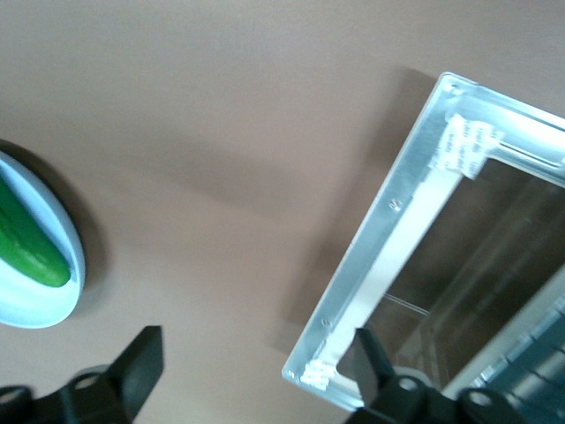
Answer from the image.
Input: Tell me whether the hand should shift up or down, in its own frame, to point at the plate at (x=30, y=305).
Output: down
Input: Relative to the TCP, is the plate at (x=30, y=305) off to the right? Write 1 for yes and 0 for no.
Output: 0
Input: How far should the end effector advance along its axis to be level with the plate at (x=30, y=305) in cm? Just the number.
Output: 22.9
